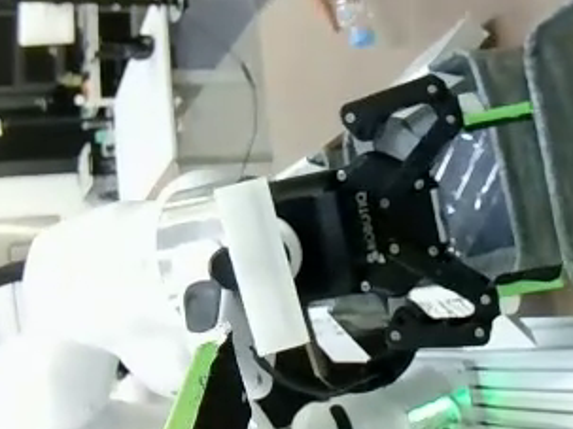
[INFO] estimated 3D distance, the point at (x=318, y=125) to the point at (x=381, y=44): 24cm.
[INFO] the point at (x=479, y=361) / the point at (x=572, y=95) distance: 51cm.
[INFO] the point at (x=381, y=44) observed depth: 89cm.
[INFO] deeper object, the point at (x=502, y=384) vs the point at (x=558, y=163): The point at (x=502, y=384).
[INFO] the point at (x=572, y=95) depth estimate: 51cm.
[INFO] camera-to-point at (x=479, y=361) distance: 92cm.
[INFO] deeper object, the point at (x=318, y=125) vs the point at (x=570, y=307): The point at (x=318, y=125).
